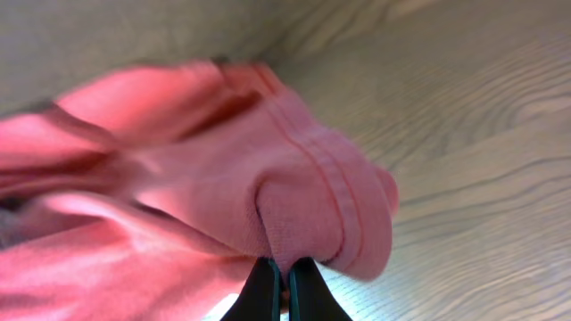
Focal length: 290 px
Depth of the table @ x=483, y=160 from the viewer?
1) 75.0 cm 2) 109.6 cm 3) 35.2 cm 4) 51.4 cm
3
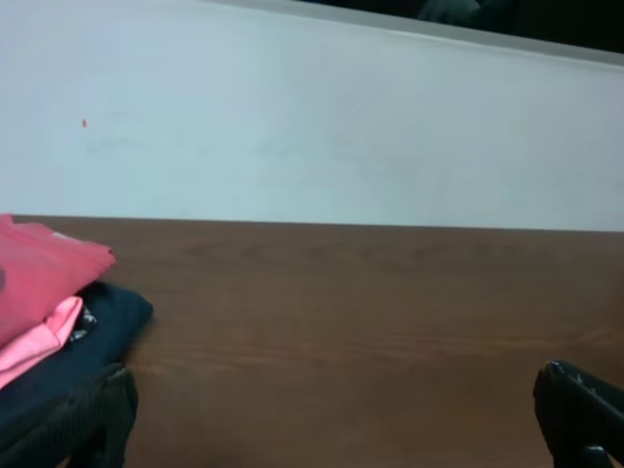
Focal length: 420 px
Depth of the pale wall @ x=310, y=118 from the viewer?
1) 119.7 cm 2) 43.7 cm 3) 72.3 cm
3
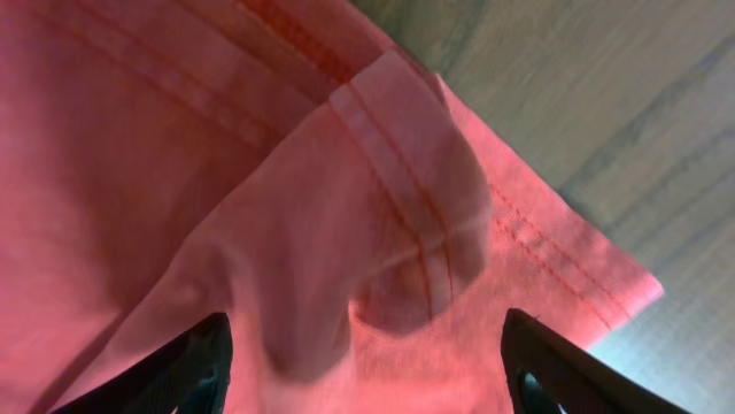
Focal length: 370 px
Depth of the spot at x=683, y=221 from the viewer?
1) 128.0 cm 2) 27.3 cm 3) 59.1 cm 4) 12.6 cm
4
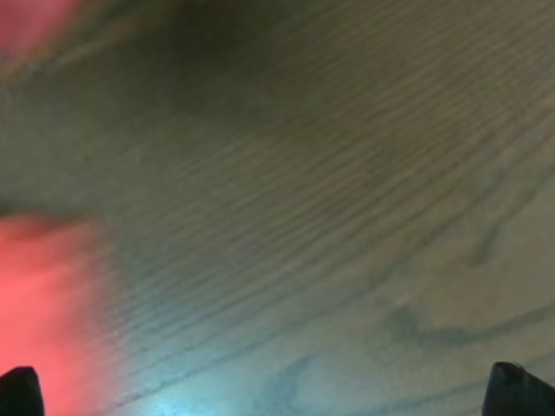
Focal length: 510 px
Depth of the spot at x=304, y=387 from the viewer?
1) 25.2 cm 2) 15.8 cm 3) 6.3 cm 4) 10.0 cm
1
